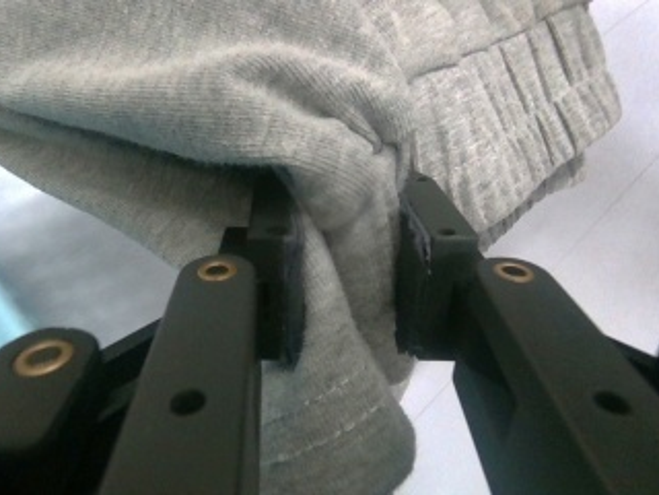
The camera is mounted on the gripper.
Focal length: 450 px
I'd like the distance from the camera to pixel x=645, y=291.
1) 425 mm 2) 280 mm 3) 184 mm
2) 280 mm
I'd like the distance from the camera to pixel x=575, y=207.
1) 176 mm 2) 107 mm 3) 290 mm 4) 476 mm
3) 290 mm
I'd like the distance from the camera to pixel x=645, y=234.
1) 296 mm 2) 187 mm 3) 467 mm 4) 737 mm
1) 296 mm
I'd like the distance from the camera to pixel x=130, y=77.
1) 25 mm 2) 45 mm 3) 81 mm
3) 81 mm
I'd like the distance from the camera to pixel x=13, y=434.
1) 84 mm 2) 26 mm 3) 46 mm 4) 14 mm
3) 46 mm
I'd like the distance from the camera to pixel x=11, y=318.
1) 190 mm 2) 465 mm 3) 298 mm
1) 190 mm
If you measured straight from pixel x=645, y=234 to pixel x=13, y=434 with a ruler, what would you get?
1) 346 mm 2) 542 mm
1) 346 mm
